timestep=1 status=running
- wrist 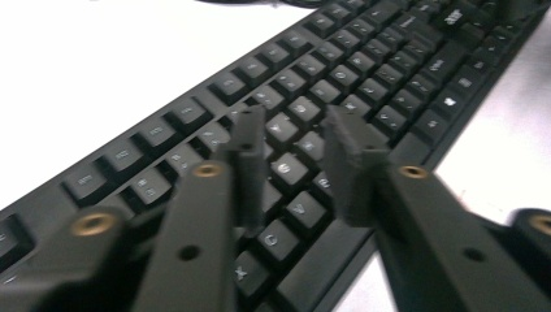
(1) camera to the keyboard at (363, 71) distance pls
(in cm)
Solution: 17.5
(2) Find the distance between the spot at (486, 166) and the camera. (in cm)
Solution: 17.3
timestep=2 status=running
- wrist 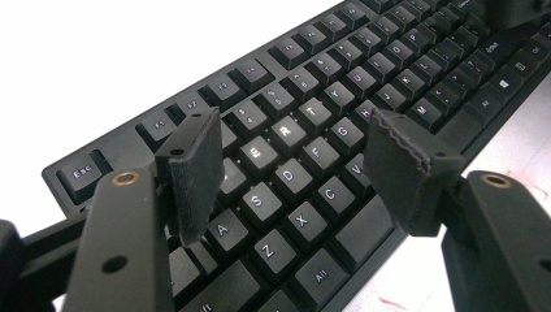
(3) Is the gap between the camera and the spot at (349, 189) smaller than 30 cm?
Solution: yes
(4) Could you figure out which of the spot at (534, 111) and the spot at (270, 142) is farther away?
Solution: spot at (534, 111)
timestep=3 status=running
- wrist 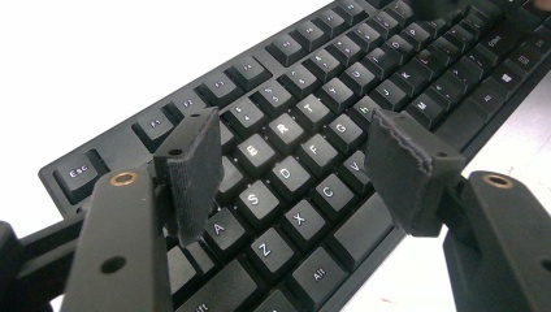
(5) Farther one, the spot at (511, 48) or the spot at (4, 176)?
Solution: spot at (511, 48)
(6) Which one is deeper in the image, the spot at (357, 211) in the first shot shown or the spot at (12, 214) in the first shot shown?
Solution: spot at (12, 214) in the first shot shown
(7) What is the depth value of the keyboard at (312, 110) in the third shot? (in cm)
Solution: 14.4
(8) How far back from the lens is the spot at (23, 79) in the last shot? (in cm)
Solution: 16.1
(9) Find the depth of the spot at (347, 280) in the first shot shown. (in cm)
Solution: 12.2
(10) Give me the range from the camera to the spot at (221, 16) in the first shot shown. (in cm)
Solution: 22.4
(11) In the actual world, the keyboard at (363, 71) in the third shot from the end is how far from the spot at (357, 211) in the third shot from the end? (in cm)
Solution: 11.7
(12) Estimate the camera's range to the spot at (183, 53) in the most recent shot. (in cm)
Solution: 18.1
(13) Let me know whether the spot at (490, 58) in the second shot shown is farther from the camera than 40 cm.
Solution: no
